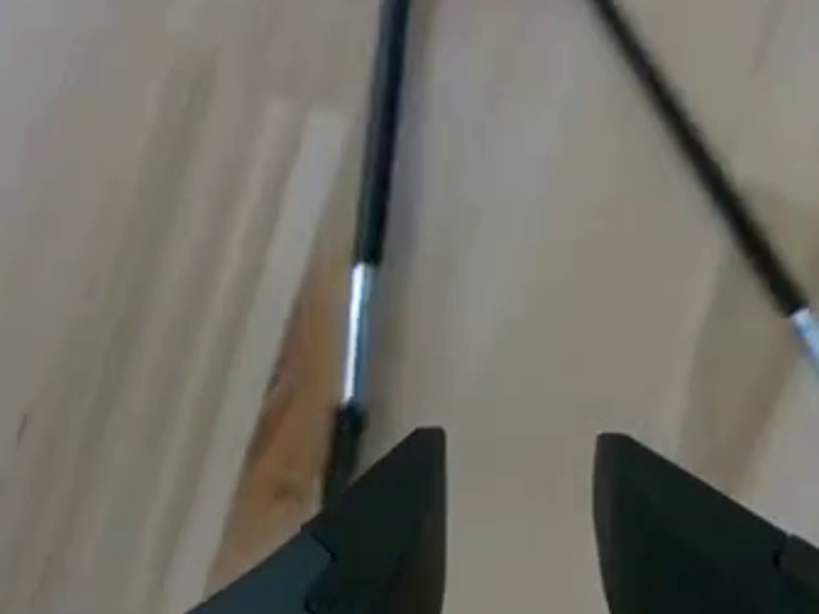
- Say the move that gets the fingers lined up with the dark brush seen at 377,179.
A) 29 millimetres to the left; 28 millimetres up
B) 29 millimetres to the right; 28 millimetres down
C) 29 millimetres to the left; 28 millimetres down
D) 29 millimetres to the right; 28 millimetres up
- A
